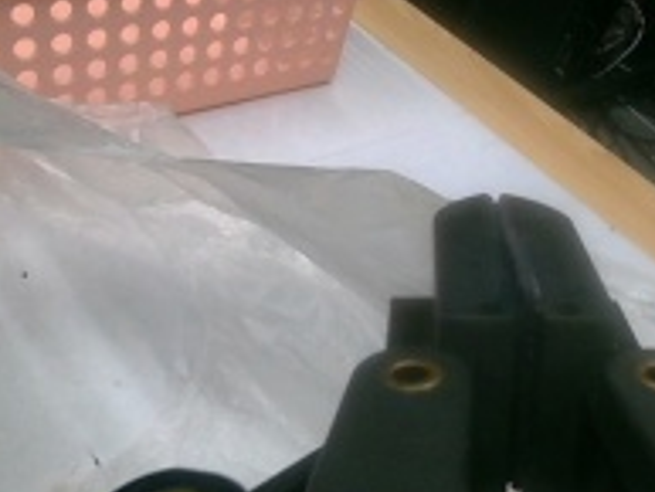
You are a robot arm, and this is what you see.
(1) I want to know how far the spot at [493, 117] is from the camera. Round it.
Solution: ~0.49 m
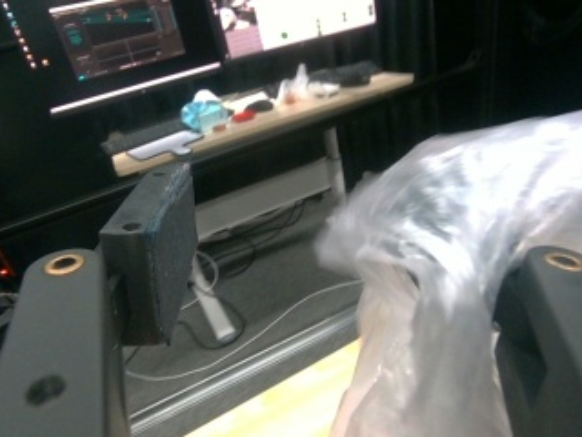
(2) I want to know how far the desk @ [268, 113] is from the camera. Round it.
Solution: ~1.26 m
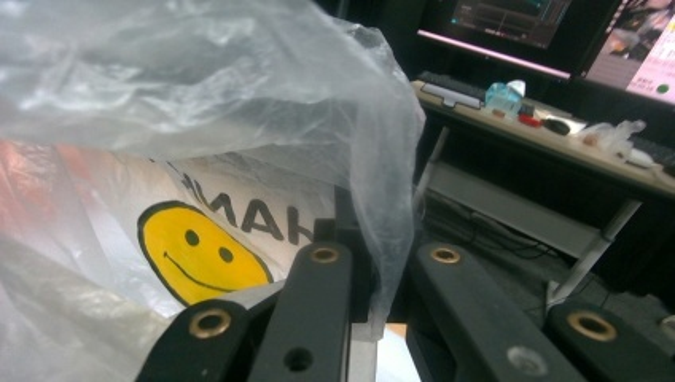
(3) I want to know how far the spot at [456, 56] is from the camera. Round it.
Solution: ~1.63 m
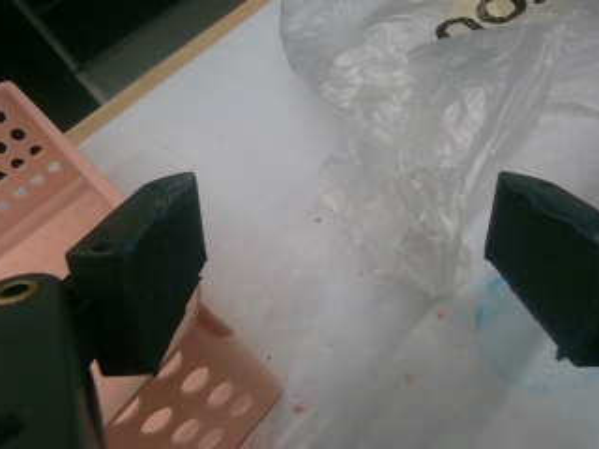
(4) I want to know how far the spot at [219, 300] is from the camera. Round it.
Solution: ~0.21 m
